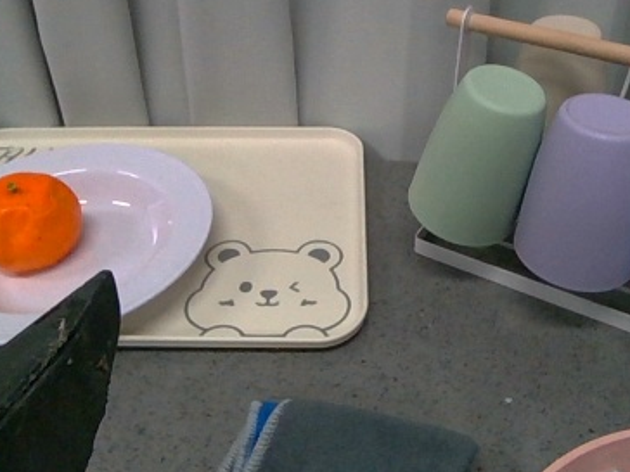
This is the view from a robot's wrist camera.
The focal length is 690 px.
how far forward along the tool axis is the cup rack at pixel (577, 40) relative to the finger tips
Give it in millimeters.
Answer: 371 mm
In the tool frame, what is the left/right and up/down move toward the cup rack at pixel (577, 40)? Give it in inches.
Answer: 6.3 in to the right, 4.4 in down
